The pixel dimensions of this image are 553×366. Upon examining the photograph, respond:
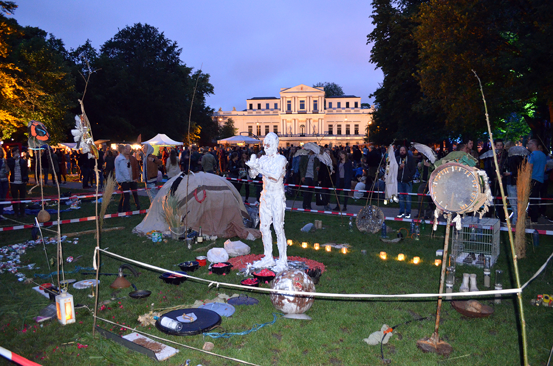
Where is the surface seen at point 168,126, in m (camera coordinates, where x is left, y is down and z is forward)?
(11.42, -5.95, 40.41)

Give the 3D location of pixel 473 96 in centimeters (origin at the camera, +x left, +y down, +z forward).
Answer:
(-796, -351, 1549)

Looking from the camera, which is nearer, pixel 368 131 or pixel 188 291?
pixel 188 291

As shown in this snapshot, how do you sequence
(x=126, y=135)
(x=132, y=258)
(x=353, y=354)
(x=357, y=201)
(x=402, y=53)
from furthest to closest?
(x=126, y=135) → (x=402, y=53) → (x=357, y=201) → (x=132, y=258) → (x=353, y=354)

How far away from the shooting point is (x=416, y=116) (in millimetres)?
27484

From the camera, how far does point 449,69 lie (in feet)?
53.3

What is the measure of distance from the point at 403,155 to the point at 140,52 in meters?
37.2

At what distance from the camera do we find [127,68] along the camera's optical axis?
39500mm

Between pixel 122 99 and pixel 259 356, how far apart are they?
38286mm

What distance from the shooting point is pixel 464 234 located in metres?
8.57

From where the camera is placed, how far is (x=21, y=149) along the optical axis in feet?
69.9

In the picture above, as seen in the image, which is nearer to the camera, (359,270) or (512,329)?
(512,329)

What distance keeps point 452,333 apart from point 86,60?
18.6 ft

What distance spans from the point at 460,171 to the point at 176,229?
6804 mm

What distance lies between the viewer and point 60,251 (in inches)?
208

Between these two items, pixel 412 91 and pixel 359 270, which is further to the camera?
pixel 412 91

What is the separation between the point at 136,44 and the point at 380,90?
95.1 feet

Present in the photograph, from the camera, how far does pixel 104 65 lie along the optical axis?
36188 millimetres

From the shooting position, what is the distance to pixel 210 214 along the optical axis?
954cm

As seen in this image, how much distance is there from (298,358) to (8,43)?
2892 cm

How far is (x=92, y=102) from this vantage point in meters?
35.5

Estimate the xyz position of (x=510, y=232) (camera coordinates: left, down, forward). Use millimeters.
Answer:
(-1516, 318, 2490)

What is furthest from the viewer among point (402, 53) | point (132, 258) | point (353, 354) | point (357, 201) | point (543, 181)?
point (402, 53)
